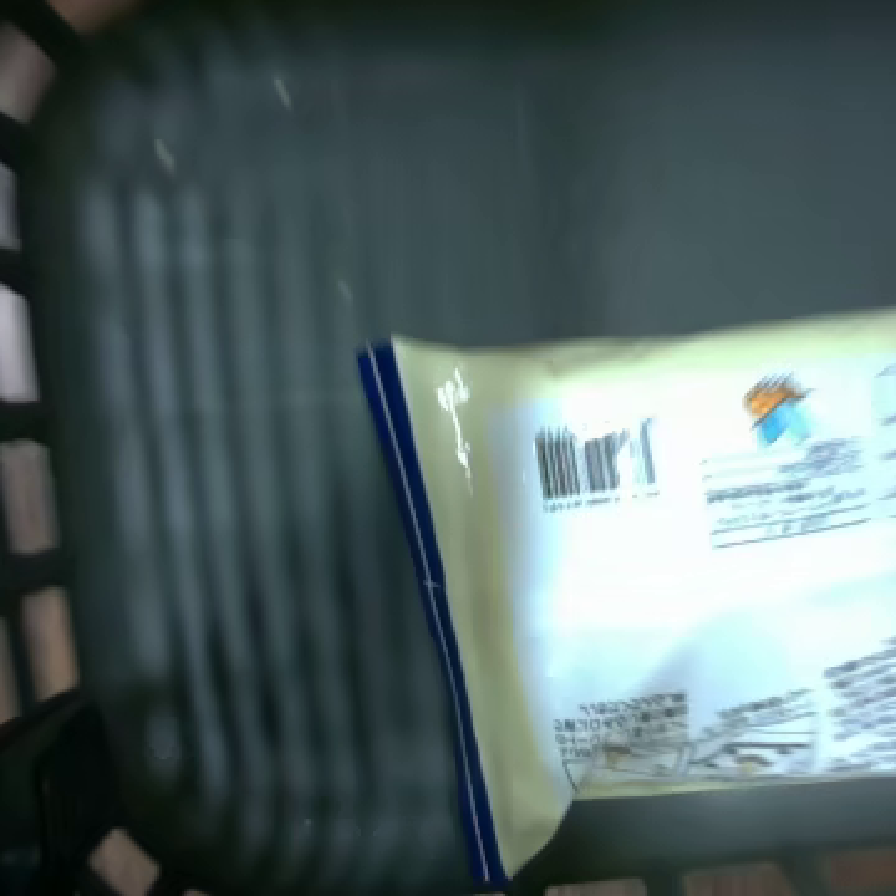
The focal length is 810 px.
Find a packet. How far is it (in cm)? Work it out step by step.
Pixel: (770, 526)
Opposite edges: (821, 320), (871, 772)
Span in the image = sqrt((871 - 821)**2 + (772 - 320)**2) = 455 px
Real span ~ 12.1 cm
Distance from the camera = focal length * real span / span in the image = 810 * 12.1 / 455 = 21.5 cm
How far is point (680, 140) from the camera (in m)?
0.211
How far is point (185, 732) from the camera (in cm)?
21.9
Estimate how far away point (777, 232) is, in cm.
21.5
